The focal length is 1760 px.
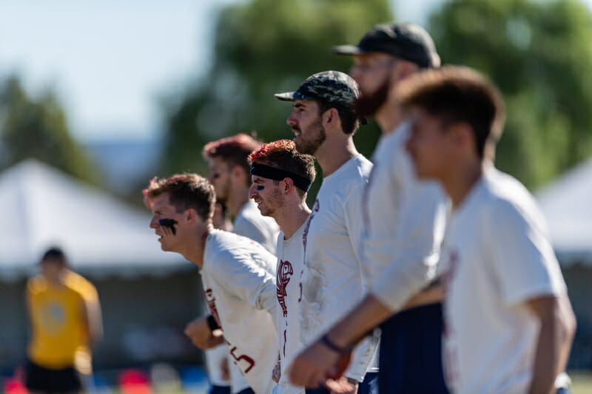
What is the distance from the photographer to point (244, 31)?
65.5 m

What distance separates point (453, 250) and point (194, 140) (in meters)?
60.1

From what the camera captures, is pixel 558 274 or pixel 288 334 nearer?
pixel 558 274

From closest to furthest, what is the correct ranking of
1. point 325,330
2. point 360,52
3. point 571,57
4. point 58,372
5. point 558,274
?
1. point 558,274
2. point 360,52
3. point 325,330
4. point 58,372
5. point 571,57

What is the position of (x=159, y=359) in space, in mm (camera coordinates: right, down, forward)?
(-3748, 4469, 48344)

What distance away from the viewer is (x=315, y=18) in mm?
65250

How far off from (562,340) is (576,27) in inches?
2287

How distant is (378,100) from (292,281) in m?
3.01

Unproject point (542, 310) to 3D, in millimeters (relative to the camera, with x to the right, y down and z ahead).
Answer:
(791, 366, 5664)

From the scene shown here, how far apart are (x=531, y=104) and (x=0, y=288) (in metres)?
22.2

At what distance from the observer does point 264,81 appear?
63219mm

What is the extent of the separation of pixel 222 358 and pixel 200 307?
38949mm

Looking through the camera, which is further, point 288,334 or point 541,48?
point 541,48

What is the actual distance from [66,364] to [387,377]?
15.6m

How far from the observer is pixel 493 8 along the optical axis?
63.8 metres

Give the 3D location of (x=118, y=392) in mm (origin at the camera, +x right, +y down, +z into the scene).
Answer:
(-3704, 4099, 36812)

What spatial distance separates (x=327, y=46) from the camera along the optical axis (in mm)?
63125

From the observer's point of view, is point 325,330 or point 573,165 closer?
point 325,330

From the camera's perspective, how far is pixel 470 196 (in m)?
5.97

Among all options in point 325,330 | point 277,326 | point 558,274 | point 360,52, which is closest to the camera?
point 558,274

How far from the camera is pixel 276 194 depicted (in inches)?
408

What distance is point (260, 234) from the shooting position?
1289 centimetres

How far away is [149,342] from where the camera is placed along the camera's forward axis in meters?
49.9
